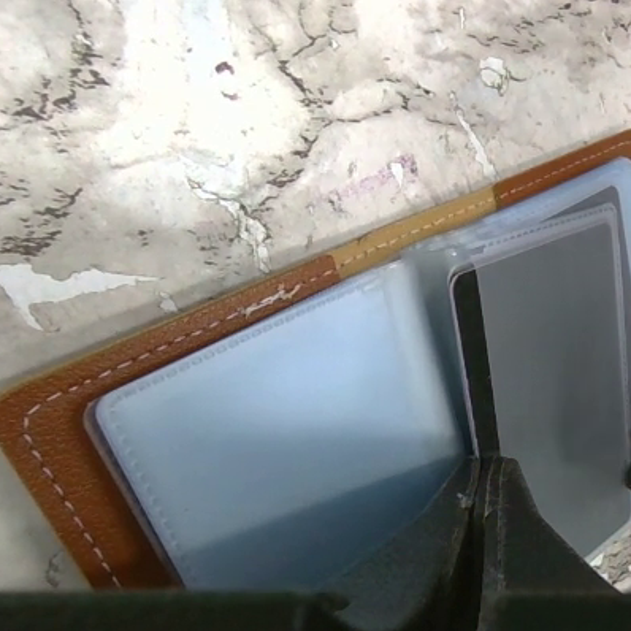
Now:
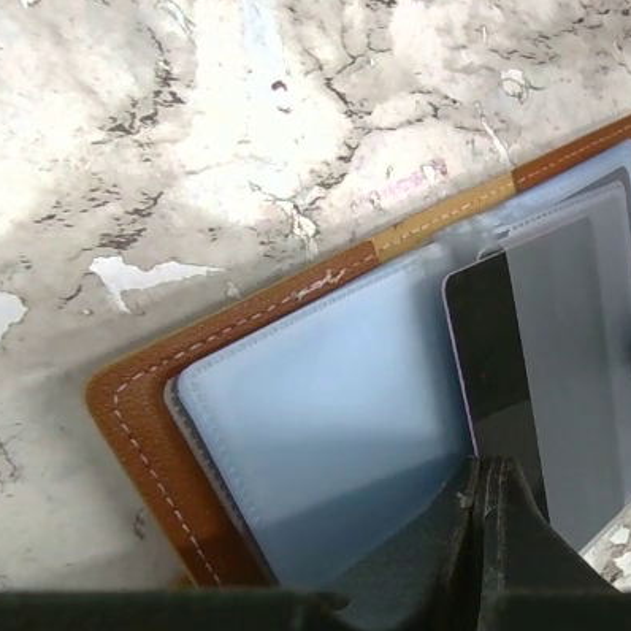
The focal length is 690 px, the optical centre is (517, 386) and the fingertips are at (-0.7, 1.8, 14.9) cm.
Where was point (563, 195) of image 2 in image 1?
[548, 214]
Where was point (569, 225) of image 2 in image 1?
[552, 243]
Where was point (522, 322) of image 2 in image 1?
[490, 342]
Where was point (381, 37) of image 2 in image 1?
[345, 16]
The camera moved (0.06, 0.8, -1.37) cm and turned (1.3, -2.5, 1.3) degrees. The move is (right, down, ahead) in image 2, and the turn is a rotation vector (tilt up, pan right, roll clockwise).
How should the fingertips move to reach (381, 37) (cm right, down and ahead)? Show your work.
Same point in image 1: (345, 16)
Lens distortion: small
Corrected for the turn = (345, 16) rotated by (-1.3, 2.5, -1.3) degrees = (370, 43)
Shift in x = 370 - 381 = -11 px
Pixels from centre = 370 - 517 = -147 px
Depth = (focal length * move right - pixels from centre * move ahead) / shift = (690 * 0.06 - (-147) * (-1.37)) / (-11) = (41.4 - 201.39) / (-11) = -159.99 / (-11) = 14.5 cm
Right of the camera = (x - centre x) * depth / focal length = (381 - 517) * 14.5 / 690 = -2.9 cm
Down from the camera = (y - centre y) * depth / focal length = (37 - 386) * 14.5 / 690 = -7.3 cm
From the fingertips = (right, down, depth) - fingertips = (-2.9, -7.3, 14.5) - (-0.7, 1.8, 14.9) = (-2.2, -9.1, -0.4) cm
Would closing now pinch that exact spot? no
